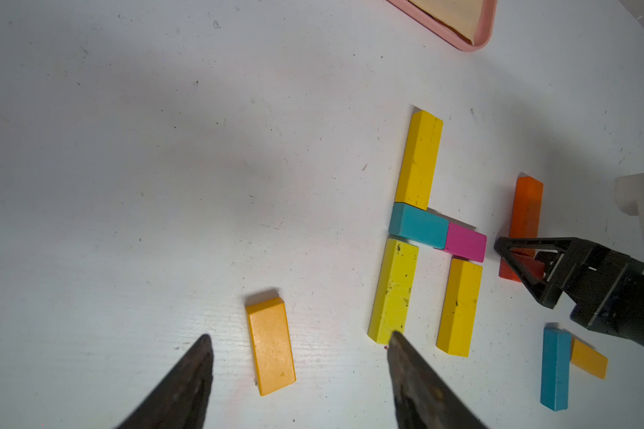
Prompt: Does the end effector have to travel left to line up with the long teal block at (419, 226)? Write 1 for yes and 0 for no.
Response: 0

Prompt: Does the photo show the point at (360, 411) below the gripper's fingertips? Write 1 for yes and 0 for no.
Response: 1.

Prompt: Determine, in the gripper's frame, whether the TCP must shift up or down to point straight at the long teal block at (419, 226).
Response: The gripper should go down.

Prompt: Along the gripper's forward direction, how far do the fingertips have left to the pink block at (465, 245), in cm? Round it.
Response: Roughly 15 centimetres ahead of the tips.

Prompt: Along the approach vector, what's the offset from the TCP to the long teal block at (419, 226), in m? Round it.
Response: Close to 0.14 metres.

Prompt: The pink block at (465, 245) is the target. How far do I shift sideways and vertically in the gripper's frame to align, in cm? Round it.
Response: Shift 18 centimetres to the right and 7 centimetres down.

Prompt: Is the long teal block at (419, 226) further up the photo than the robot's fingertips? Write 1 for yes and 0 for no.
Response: 1.

